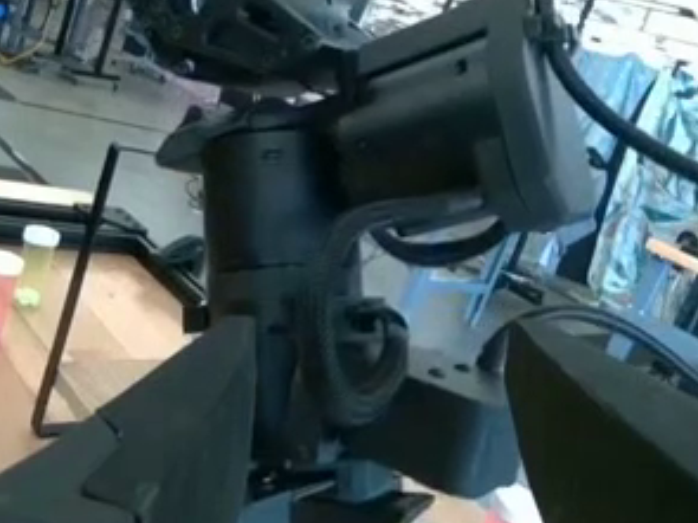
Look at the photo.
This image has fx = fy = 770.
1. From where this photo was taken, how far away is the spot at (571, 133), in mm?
239 millimetres.
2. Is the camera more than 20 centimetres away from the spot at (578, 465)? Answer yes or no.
no
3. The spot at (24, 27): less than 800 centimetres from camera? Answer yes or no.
yes
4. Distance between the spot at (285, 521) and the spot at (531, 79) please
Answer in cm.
About 16.2 centimetres, straight-line.
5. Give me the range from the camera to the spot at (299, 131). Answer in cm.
Maybe 25.4 centimetres.
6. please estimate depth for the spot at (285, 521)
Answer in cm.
Around 25.6 centimetres.
